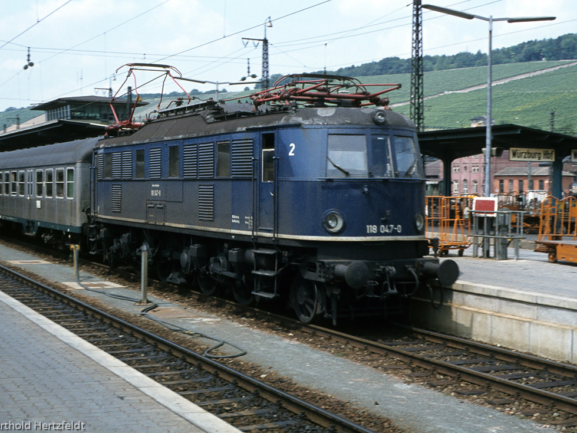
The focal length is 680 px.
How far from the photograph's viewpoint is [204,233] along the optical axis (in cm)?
1317

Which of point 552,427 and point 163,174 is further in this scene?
point 163,174

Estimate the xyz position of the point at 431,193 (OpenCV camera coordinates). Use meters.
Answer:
(12.42, -2.02, 58.49)

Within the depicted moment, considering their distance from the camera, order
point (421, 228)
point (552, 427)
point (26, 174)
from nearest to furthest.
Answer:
point (552, 427), point (421, 228), point (26, 174)

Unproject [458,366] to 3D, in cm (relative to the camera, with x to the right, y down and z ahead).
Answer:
(224, 197, 887)

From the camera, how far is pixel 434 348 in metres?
10.0

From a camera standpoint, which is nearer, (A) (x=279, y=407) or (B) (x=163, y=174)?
(A) (x=279, y=407)

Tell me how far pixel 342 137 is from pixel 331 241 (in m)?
1.67

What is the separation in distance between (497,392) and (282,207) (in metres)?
4.56

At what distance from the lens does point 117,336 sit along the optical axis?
1095 centimetres

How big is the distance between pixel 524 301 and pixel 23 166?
2133 centimetres

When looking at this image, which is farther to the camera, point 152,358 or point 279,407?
point 152,358

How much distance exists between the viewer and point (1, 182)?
1139 inches

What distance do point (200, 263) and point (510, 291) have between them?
6.31m

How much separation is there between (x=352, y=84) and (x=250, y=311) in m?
4.64

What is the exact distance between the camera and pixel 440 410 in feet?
23.8

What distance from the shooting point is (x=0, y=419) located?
6077 mm

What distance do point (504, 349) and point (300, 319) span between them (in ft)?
10.9

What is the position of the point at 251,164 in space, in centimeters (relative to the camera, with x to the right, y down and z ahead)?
(-63, -90, 1164)

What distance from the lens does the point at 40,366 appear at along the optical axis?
26.6 ft

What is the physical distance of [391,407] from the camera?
731cm

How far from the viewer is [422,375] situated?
8613 millimetres

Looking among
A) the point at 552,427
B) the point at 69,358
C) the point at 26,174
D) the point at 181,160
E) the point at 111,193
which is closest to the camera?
the point at 552,427
